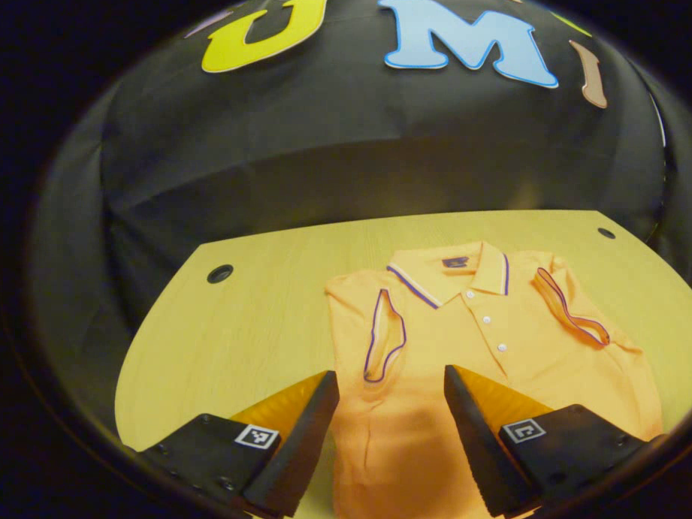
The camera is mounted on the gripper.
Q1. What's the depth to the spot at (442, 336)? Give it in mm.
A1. 221 millimeters

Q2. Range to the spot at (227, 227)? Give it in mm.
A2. 541 millimeters

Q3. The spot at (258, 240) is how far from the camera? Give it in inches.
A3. 19.3 inches

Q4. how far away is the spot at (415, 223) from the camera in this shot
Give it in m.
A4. 0.450 meters

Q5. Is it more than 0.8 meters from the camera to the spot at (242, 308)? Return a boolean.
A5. false

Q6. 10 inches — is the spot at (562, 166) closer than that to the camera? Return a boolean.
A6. false

